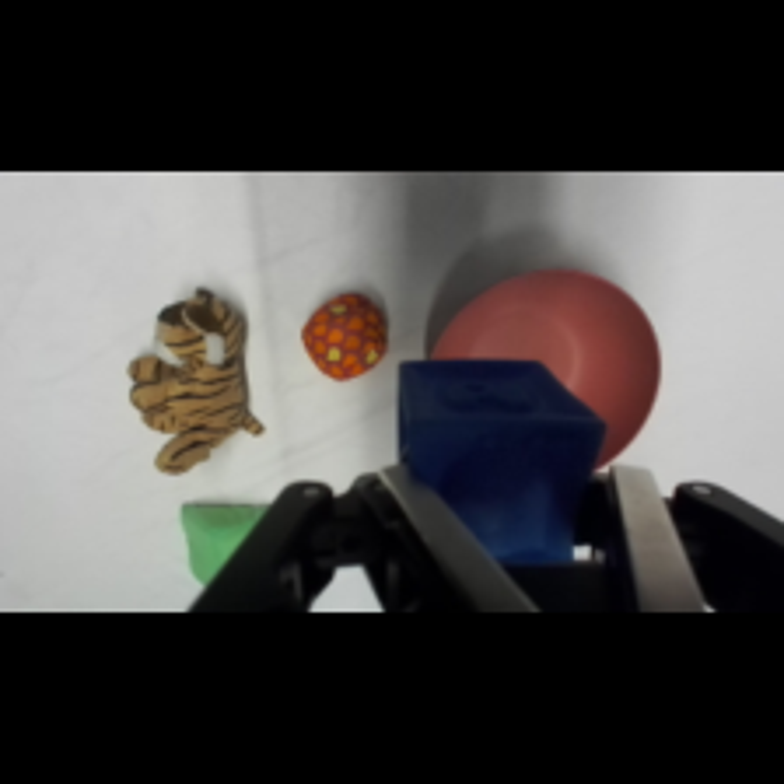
> To get to the red-orange patterned ball in this view, which way must the pink bowl seen at <593, 337> slide, left or right?
left
> Is the red-orange patterned ball too wide for fingers limited to a 10 cm opening? Return a boolean.
false
